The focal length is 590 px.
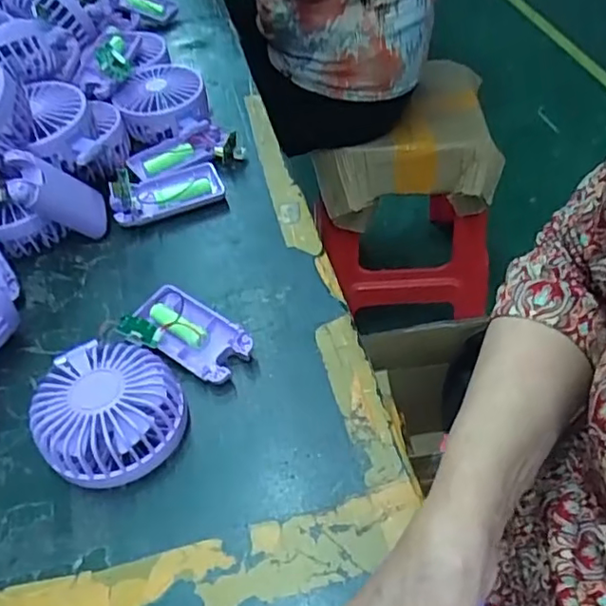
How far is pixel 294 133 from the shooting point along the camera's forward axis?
1.02 m

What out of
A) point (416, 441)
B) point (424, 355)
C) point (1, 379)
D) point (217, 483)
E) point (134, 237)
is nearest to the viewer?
point (217, 483)

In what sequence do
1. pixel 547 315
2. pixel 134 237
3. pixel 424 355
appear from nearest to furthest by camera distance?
1. pixel 547 315
2. pixel 134 237
3. pixel 424 355

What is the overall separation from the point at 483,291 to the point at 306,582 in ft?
3.44

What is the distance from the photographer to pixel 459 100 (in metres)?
1.16

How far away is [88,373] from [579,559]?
310mm

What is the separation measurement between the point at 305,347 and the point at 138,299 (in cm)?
14.0

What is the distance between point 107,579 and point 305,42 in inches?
30.24

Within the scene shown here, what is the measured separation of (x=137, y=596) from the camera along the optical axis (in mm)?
332

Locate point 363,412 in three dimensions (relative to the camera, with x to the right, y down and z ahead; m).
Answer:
(0.040, 0.073, 0.390)

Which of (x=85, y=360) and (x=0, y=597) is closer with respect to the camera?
(x=0, y=597)

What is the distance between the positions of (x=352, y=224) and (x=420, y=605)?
899 mm

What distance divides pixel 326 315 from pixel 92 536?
0.690ft

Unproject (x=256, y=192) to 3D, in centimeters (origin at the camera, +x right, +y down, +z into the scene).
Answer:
(-4.1, -10.1, 55.8)

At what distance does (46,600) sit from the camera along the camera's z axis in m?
0.34

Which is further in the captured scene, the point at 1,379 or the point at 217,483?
the point at 1,379

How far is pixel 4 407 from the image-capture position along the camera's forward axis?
1.407 feet

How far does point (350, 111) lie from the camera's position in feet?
3.20

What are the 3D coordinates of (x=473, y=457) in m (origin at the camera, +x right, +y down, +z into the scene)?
(0.083, 0.075, 0.280)

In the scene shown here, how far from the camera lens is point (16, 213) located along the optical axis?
501 millimetres

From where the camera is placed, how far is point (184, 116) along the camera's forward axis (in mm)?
588

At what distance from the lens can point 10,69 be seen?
1.739ft

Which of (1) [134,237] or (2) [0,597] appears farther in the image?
(1) [134,237]
